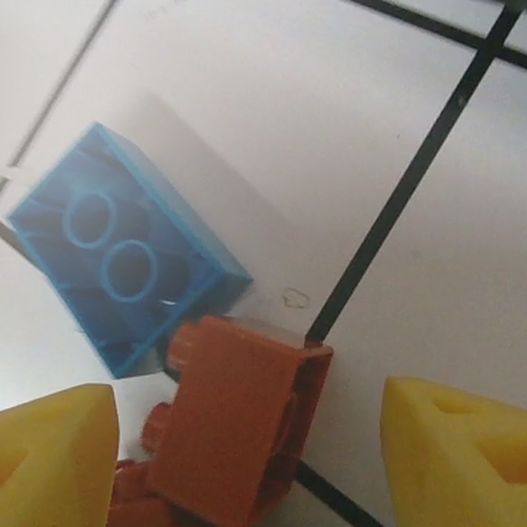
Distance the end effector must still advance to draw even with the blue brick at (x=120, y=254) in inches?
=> 1.4 in
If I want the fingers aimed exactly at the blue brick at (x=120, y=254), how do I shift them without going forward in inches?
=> Left by 1.0 in / up by 0.3 in
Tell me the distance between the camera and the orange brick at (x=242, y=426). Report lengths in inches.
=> 3.7 in
